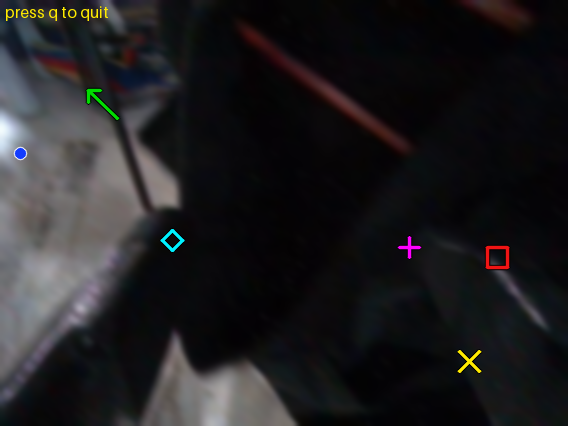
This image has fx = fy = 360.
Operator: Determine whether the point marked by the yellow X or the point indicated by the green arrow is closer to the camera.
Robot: the point marked by the yellow X
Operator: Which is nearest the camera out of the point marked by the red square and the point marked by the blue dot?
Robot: the point marked by the red square
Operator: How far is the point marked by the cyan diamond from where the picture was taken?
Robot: 83 mm
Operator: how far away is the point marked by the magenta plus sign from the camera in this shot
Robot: 102 mm
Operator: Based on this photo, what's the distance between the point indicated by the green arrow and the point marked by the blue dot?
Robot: 244 mm
